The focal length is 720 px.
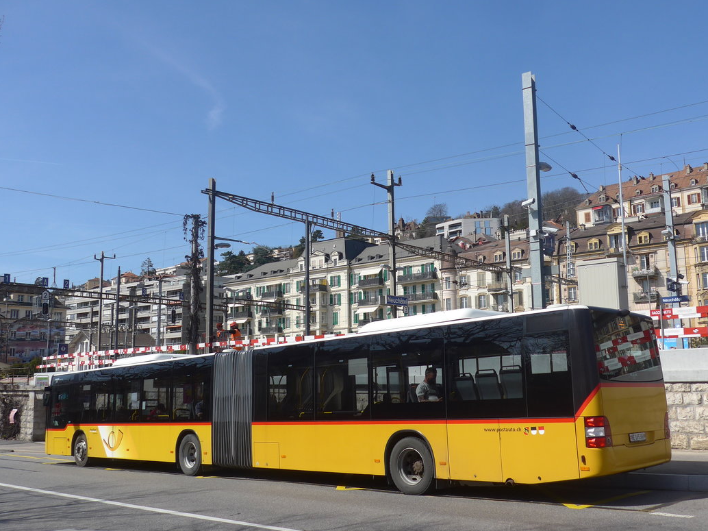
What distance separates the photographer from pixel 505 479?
10007 millimetres

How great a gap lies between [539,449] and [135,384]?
37.8 feet

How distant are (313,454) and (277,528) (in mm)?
4689

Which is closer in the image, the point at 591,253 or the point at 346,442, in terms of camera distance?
the point at 346,442

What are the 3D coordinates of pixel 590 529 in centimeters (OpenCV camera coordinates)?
(259, 289, 773)

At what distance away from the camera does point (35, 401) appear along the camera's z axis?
32.7 meters

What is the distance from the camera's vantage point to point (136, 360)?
1873 cm

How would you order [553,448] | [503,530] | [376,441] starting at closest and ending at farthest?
1. [503,530]
2. [553,448]
3. [376,441]

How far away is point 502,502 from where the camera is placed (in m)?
10.4

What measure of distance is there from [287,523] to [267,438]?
5441mm

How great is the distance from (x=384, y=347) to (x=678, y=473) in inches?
198

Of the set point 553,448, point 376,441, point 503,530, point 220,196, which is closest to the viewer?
point 503,530

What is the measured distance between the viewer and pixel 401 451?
11626 mm

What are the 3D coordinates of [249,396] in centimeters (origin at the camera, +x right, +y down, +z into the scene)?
(-217, 272, 1491)

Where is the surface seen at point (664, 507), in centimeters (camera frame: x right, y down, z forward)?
(397, 309, 902)

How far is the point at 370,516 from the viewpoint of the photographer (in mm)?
9264

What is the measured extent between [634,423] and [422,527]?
11.6ft

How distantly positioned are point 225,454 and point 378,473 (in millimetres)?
4612

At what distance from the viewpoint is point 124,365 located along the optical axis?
18.7m

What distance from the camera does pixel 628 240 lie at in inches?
2917

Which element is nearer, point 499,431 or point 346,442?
point 499,431

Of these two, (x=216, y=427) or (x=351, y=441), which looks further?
(x=216, y=427)

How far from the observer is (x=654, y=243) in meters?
72.0
